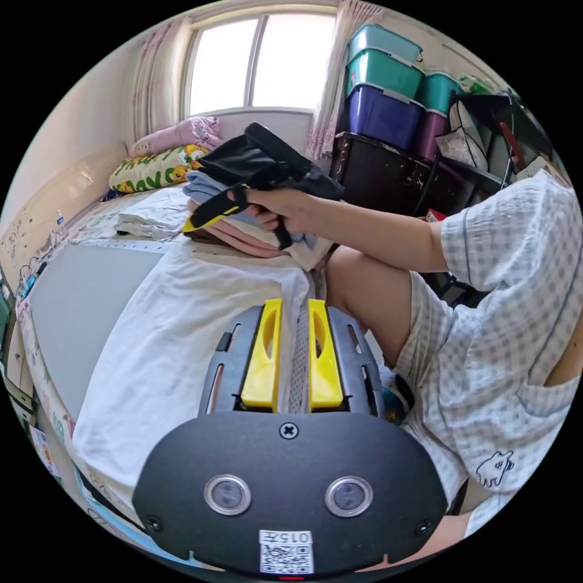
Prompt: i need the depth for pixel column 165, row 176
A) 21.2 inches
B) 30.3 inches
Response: B

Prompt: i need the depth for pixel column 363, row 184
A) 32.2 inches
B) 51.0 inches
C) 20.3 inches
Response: A

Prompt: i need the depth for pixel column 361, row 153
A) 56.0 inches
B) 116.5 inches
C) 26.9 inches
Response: C

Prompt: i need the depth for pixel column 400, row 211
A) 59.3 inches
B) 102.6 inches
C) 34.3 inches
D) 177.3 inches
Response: C

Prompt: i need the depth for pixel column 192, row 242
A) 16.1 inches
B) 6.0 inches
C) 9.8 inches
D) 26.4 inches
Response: A

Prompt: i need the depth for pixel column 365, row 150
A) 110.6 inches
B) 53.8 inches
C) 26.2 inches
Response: C

